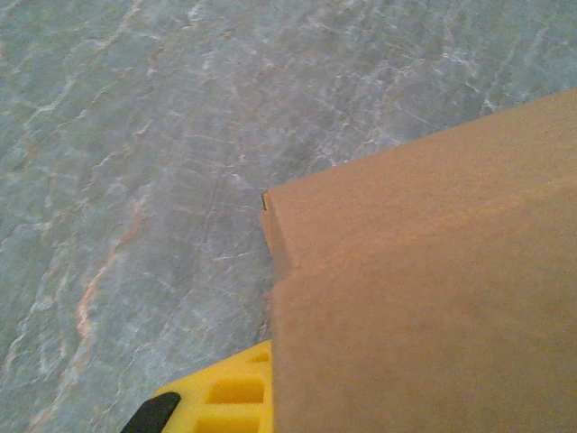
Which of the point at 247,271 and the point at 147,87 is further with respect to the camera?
the point at 147,87

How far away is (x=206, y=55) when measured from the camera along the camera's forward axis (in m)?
0.246

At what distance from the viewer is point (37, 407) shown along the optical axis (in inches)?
7.89

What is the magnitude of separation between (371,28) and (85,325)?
0.272 metres

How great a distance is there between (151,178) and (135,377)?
12.0 cm

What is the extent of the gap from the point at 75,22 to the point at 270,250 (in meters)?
0.215

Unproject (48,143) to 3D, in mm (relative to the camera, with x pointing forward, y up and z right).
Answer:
(232, 48, -156)

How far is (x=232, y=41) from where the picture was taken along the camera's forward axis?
0.813ft

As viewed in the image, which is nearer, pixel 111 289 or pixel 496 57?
pixel 111 289

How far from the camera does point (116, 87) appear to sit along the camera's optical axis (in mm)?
240

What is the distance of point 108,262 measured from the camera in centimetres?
21.7

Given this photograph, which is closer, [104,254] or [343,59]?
[104,254]

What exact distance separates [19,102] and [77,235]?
104mm

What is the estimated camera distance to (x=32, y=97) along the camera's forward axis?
0.782 ft

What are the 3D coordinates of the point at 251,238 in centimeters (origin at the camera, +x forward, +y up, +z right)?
(22.0, -1.3, -2.0)

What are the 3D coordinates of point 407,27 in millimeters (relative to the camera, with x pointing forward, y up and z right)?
(251, 135, 88)

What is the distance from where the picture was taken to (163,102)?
0.238 meters

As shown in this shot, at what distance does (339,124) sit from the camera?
0.236 metres

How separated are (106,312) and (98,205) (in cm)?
6.7

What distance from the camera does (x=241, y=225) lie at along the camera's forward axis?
0.222 meters

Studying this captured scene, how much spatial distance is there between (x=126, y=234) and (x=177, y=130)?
75mm
